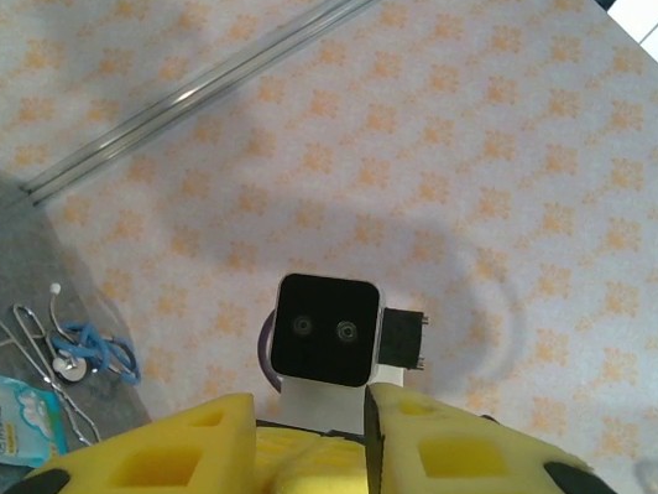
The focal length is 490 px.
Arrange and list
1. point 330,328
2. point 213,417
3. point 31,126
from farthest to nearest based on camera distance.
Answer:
1. point 31,126
2. point 330,328
3. point 213,417

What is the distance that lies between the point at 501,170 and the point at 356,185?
0.224 meters

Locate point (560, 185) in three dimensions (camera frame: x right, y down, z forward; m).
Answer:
(0.353, -0.095, 0.748)

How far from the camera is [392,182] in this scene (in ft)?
2.495

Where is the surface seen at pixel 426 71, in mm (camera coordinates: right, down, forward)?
(159, -288, 793)

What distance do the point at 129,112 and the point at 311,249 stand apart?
360 millimetres

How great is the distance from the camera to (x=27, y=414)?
1.339 feet

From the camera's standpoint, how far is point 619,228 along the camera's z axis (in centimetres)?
73.1

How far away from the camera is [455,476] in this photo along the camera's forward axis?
7.4cm

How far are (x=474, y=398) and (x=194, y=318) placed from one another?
0.421m

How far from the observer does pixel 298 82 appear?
31.34 inches

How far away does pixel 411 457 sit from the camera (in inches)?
2.61

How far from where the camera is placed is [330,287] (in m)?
0.196

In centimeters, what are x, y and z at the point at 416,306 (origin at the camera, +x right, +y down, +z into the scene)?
(12.8, 8.7, 72.4)

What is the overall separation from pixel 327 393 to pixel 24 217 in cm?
62.7

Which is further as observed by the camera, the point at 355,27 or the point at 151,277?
the point at 355,27

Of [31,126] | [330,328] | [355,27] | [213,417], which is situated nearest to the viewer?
[213,417]

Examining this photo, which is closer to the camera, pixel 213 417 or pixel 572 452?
pixel 213 417

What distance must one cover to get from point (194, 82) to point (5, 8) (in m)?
0.304

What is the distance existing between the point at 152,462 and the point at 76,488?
0.014m

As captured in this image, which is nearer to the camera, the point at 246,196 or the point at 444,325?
the point at 444,325

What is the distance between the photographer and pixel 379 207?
2.473ft

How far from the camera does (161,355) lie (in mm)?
720
